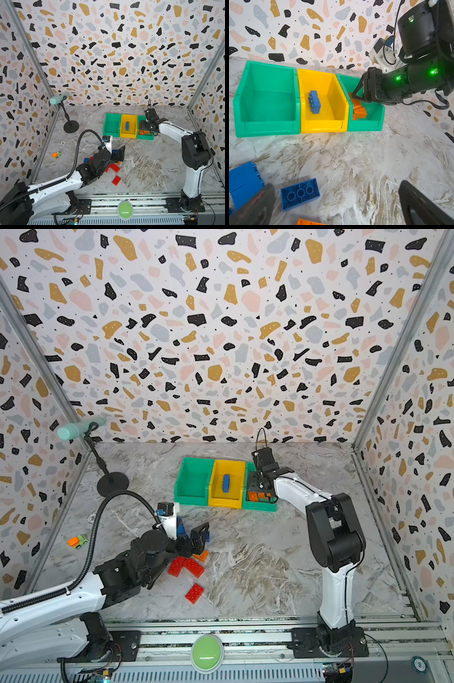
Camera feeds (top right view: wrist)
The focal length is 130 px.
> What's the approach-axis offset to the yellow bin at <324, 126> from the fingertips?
About 0.200 m
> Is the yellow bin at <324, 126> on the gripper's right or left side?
Left
